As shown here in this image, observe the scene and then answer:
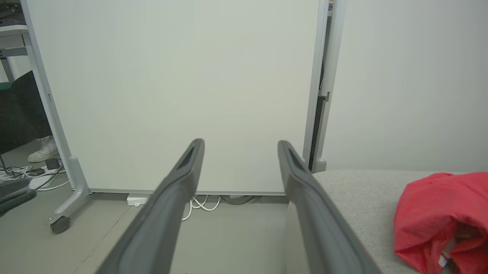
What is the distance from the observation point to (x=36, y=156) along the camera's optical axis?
1.238 meters

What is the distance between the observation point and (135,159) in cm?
76.7

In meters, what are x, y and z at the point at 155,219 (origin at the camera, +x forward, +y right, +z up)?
(0.060, -0.028, -0.027)

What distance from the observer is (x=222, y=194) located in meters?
0.813

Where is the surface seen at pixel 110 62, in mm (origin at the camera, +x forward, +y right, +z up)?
(630, -450, 255)

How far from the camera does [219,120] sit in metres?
0.691

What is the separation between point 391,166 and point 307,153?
34.3 centimetres

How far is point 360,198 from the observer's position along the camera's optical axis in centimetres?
34.5

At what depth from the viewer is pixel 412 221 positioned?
0.694 ft

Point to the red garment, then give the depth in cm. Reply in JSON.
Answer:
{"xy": [438, 216], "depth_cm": 18.8}

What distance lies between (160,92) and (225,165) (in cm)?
36.7

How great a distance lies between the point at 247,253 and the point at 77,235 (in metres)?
0.653

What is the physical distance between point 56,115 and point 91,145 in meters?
0.170

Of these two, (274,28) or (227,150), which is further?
(227,150)

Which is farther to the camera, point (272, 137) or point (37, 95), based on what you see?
point (37, 95)

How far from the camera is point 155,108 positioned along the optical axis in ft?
2.244

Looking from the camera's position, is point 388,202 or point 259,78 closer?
point 388,202

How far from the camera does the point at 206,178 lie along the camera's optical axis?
785 mm
